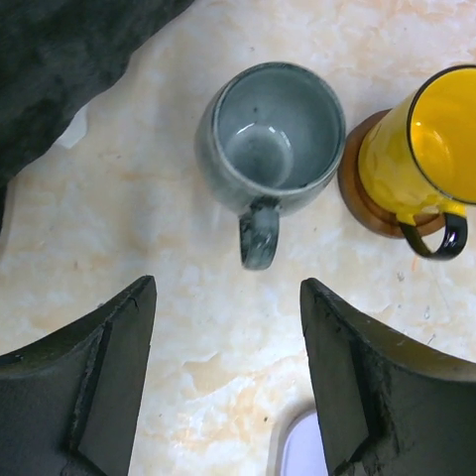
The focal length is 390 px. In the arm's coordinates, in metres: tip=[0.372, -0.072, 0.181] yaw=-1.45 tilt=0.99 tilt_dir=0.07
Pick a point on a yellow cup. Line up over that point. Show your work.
Yellow cup: at (459, 139)
Where the gripper would land: (216, 286)
Error right in the picture ≈ 0.183 m
Error up in the picture ≈ 0.110 m
Picture right, in the arm's axes = (cos(yaw), sin(yaw)) = (cos(-1.45), sin(-1.45)) = (0.121, -0.993)
Picture up, in the arm's axes = (-sin(yaw), cos(yaw)) = (0.993, 0.121)
Move = error right × picture right + error up × picture up = 0.183 × (0.121, -0.993) + 0.110 × (0.993, 0.121) = (0.131, -0.168) m
New position = tip + move = (0.372, -0.072) + (0.131, -0.168) = (0.503, -0.240) m
Length of the move = √(0.131² + (-0.168)²) = 0.213 m
Lined up already (within 0.02 m)? 0.213 ≥ 0.02, so no
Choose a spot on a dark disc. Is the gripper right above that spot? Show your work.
Dark disc: at (362, 203)
Where the gripper would land: (216, 286)
Error right in the picture ≈ 0.118 m
Error up in the picture ≈ 0.066 m
Picture right, in the arm's axes = (cos(yaw), sin(yaw)) = (cos(-1.45), sin(-1.45)) = (0.121, -0.993)
Picture up, in the arm's axes = (-sin(yaw), cos(yaw)) = (0.993, 0.121)
Move = error right × picture right + error up × picture up = 0.118 × (0.121, -0.993) + 0.066 × (0.993, 0.121) = (0.080, -0.109) m
New position = tip + move = (0.372, -0.072) + (0.080, -0.109) = (0.452, -0.181) m
Length of the move = √(0.080² + (-0.109)²) = 0.135 m
Lined up (within 0.02 m)? 0.135 ≥ 0.02, so no
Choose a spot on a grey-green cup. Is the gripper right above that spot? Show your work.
Grey-green cup: at (271, 139)
Where the gripper would land: (216, 286)
Error right in the picture ≈ 0.042 m
Error up in the picture ≈ 0.114 m
Picture right, in the arm's axes = (cos(yaw), sin(yaw)) = (cos(-1.45), sin(-1.45)) = (0.121, -0.993)
Picture up, in the arm's axes = (-sin(yaw), cos(yaw)) = (0.993, 0.121)
Move = error right × picture right + error up × picture up = 0.042 × (0.121, -0.993) + 0.114 × (0.993, 0.121) = (0.118, -0.028) m
New position = tip + move = (0.372, -0.072) + (0.118, -0.028) = (0.490, -0.100) m
Length of the move = √(0.118² + (-0.028)²) = 0.121 m
Lined up (within 0.02 m)? 0.121 ≥ 0.02, so no
